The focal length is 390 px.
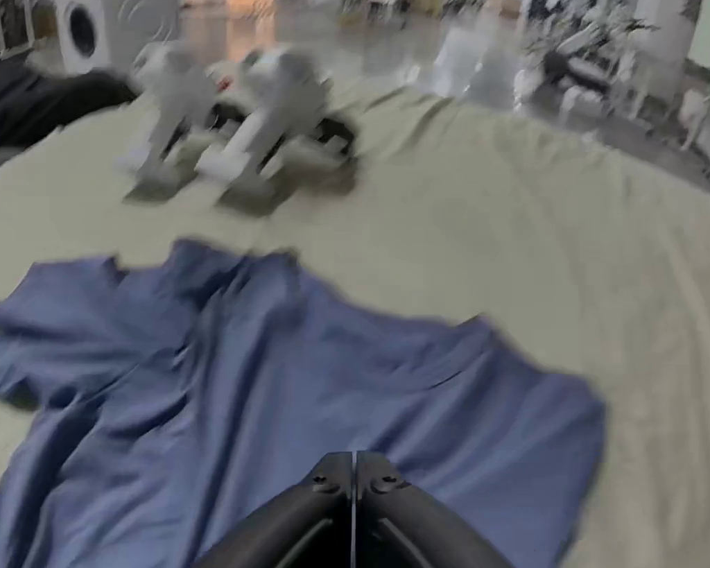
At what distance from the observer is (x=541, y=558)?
0.199 m

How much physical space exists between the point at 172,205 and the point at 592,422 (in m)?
0.498

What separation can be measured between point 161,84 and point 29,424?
40.1 centimetres

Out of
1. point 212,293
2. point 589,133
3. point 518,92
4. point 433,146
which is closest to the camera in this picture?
point 212,293

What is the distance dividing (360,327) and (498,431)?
142 millimetres

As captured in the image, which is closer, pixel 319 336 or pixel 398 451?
pixel 398 451

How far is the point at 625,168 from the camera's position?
71.0 cm

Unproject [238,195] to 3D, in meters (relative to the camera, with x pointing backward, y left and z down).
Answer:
(-0.463, 0.142, -0.108)

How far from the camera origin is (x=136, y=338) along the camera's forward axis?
0.290 metres

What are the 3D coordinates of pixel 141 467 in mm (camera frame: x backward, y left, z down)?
(-227, 147, 127)

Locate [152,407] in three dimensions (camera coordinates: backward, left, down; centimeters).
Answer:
(-25.5, 14.8, 9.0)

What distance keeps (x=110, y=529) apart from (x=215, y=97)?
0.509m

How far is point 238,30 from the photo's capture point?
4.009 m

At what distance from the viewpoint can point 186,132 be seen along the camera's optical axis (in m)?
0.480

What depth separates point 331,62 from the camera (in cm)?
310.0

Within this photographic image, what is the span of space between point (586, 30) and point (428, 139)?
3.725 meters

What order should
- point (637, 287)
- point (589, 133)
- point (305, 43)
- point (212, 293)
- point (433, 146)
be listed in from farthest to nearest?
point (305, 43)
point (589, 133)
point (433, 146)
point (637, 287)
point (212, 293)

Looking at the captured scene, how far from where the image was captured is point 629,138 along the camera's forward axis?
2591 millimetres

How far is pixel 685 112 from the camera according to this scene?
3.180 m

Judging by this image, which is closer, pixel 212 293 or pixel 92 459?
pixel 92 459

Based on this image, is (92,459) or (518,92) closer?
(92,459)

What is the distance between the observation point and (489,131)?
0.708 metres

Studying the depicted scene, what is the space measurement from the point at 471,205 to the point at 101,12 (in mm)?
2151
